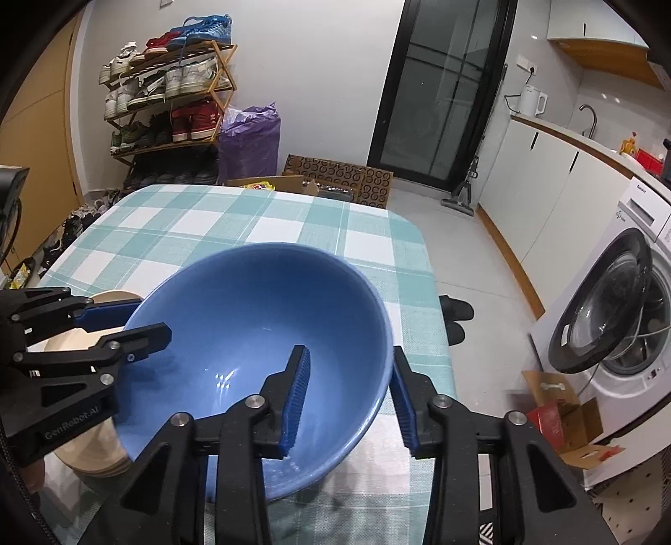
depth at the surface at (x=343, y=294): 15.9 cm
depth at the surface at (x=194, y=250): 33.1 cm
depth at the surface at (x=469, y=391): 74.0 cm
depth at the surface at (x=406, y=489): 16.7 cm
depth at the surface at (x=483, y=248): 142.9 cm
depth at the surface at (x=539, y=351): 85.1 cm
